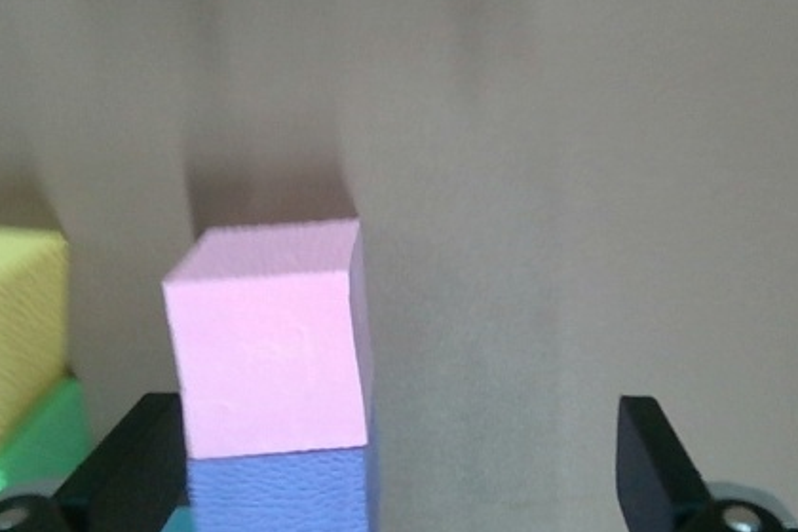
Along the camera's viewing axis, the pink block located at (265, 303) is 225 millimetres out.
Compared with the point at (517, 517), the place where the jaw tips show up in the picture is higher.
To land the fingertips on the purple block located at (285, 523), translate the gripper 42 millimetres left, 62 millimetres down and 68 millimetres forward.
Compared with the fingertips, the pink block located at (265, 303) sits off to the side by 45 millimetres left.
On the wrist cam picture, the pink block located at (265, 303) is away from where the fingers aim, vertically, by 13 millimetres up.
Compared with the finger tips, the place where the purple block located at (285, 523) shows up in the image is lower.
